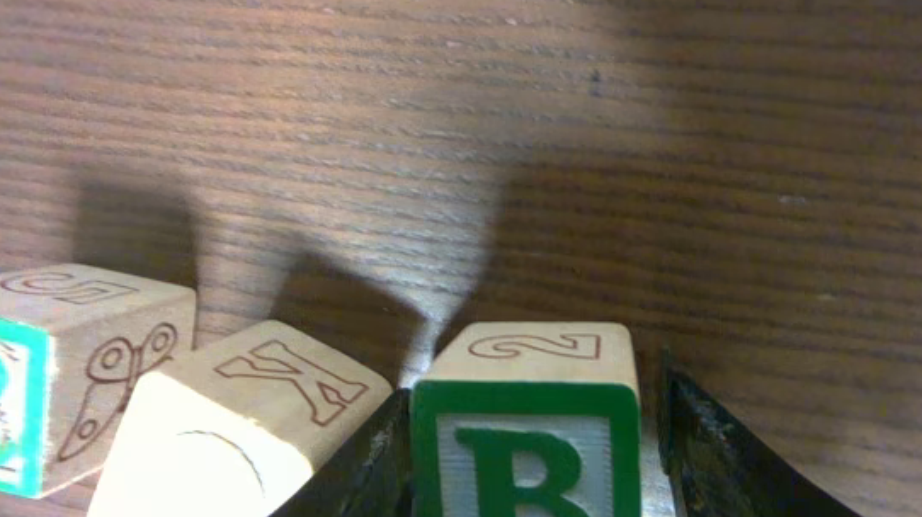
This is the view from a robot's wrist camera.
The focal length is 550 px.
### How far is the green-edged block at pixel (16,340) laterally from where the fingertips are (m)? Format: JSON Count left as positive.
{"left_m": 0.075}

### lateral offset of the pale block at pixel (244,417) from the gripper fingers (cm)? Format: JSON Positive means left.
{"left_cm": 4.0}

